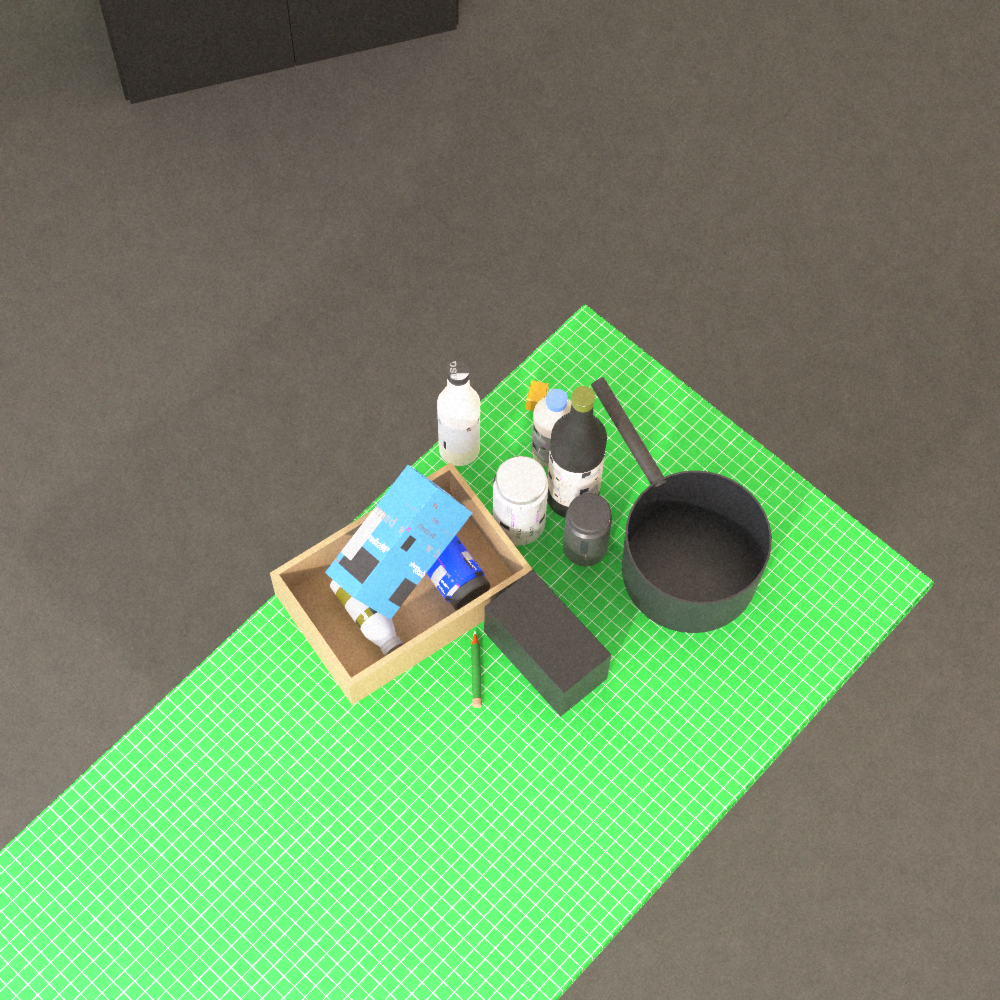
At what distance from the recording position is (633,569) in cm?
260.2

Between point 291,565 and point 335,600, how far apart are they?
9.4cm

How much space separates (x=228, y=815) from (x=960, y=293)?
2.13m

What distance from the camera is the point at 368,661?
104.11 inches

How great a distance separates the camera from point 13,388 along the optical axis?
12.682ft

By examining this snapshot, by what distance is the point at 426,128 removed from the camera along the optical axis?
4.15 m

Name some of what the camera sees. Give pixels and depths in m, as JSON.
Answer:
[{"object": "jar", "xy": [587, 529], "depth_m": 2.605}, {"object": "box", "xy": [546, 642], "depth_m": 2.559}]

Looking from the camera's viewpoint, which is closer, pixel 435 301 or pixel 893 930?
pixel 893 930

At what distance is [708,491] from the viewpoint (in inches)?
106.10

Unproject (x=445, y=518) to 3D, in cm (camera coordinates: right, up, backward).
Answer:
(-7.3, -2.5, -256.7)

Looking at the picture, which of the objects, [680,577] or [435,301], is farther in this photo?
[435,301]

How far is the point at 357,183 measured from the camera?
408.7 cm

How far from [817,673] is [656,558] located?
0.28 meters

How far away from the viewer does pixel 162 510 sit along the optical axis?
375.4 centimetres

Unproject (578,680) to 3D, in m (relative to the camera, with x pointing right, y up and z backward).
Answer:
(0.104, -0.239, -2.537)

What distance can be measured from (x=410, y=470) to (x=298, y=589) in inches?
10.56

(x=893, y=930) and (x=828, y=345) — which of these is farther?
(x=828, y=345)

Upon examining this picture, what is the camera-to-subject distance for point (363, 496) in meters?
3.77
